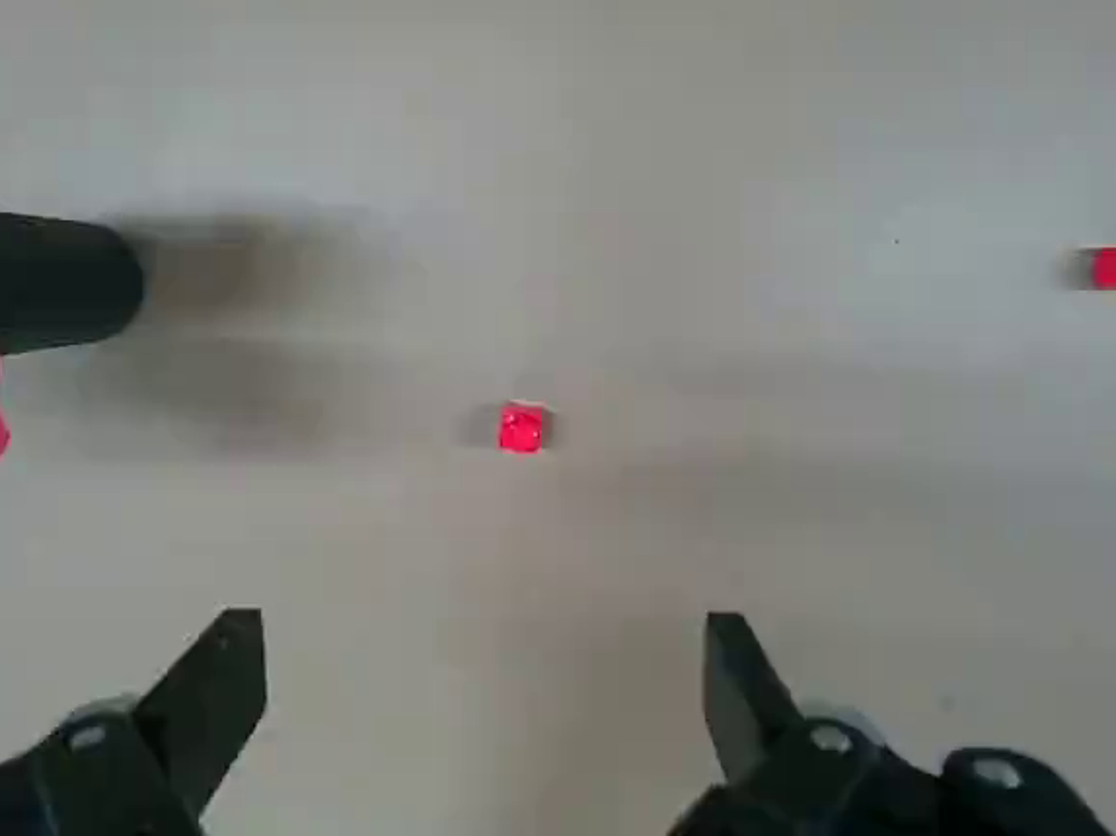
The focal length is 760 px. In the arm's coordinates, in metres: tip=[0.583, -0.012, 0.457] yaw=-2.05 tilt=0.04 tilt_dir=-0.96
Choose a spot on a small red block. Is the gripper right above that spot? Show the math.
Small red block: pixel (522, 421)
Where the gripper would land: (519, 388)
Offset right in the image: about 0.003 m
Offset up in the image: about -0.022 m
Image right, in the arm's axes = (cos(yaw), sin(yaw)) = (cos(-2.05), sin(-2.05)) = (-0.461, -0.887)
Image up, in the arm's axes = (-sin(yaw), cos(yaw)) = (0.887, -0.461)
Move = offset right * image right + offset up * image up = 0.003 * (-0.461, -0.887) + (-0.022) * (0.887, -0.461) = (-0.021, 0.007) m
Target = tip + move = (0.583, -0.012) + (-0.021, 0.007) = (0.562, -0.005) m
Length of the move = sqrt((-0.021)^2 + 0.007^2) = 0.022 m
Lined up (within 0.02 m)? 0.022 >= 0.02, so no
